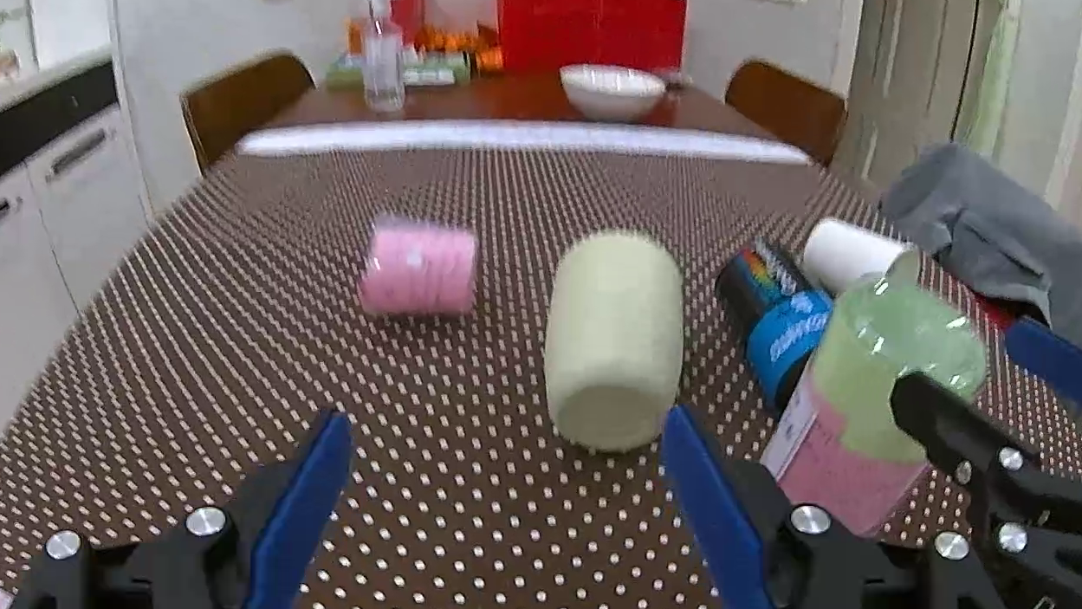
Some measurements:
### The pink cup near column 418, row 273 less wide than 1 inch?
no

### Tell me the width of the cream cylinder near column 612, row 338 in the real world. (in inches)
2.8 inches

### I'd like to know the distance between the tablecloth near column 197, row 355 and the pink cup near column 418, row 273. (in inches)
6.4 inches

